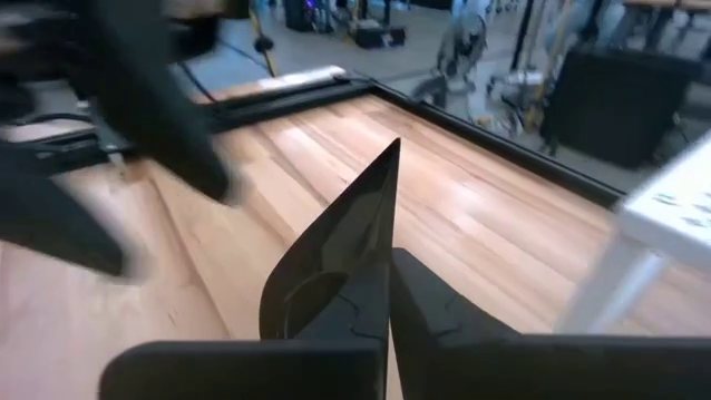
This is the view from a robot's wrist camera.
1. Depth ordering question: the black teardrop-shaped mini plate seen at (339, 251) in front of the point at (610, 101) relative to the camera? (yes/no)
Yes
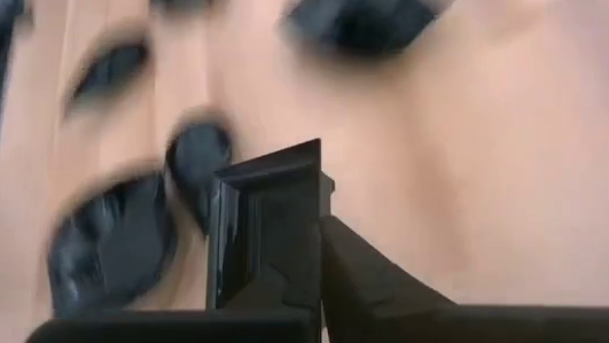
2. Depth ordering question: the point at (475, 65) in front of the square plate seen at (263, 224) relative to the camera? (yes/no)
No
